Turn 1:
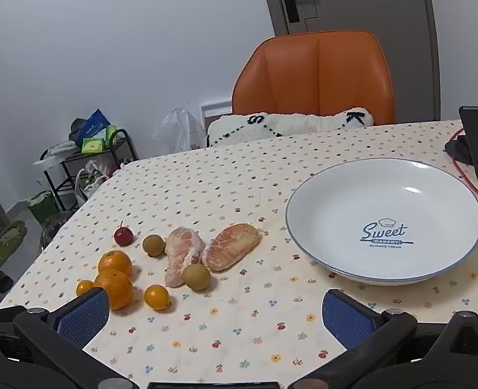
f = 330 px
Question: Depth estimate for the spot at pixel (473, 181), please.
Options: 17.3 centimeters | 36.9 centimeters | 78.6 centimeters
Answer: 36.9 centimeters

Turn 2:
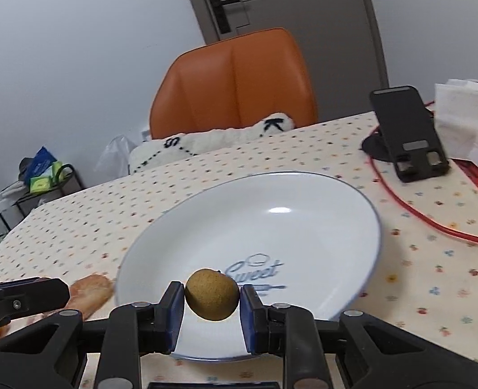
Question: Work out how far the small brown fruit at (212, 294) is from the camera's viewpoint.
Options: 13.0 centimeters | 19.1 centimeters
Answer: 13.0 centimeters

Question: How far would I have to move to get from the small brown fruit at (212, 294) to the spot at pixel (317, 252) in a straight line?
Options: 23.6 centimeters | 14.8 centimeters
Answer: 14.8 centimeters

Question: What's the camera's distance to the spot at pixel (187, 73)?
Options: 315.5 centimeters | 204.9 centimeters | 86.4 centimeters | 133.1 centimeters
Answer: 86.4 centimeters

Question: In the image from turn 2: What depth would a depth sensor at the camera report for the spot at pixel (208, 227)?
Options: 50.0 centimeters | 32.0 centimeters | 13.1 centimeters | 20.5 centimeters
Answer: 32.0 centimeters

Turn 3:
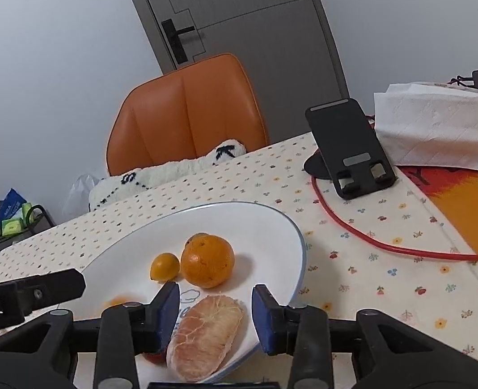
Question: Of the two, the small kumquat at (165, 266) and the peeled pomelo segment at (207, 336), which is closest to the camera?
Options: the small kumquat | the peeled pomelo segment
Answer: the peeled pomelo segment

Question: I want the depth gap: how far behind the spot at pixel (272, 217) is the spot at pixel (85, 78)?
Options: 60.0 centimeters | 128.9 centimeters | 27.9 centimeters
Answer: 128.9 centimeters

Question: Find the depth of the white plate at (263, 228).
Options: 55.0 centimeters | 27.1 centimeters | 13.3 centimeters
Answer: 27.1 centimeters

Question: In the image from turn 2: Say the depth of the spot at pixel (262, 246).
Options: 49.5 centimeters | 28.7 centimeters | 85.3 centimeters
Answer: 28.7 centimeters

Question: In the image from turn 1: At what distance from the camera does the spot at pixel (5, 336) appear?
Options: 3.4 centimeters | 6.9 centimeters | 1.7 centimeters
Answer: 6.9 centimeters

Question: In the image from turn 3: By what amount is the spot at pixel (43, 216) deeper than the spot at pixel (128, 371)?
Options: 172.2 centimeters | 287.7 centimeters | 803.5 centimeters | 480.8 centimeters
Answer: 172.2 centimeters

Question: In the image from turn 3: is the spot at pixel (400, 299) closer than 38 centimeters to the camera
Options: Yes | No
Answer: Yes

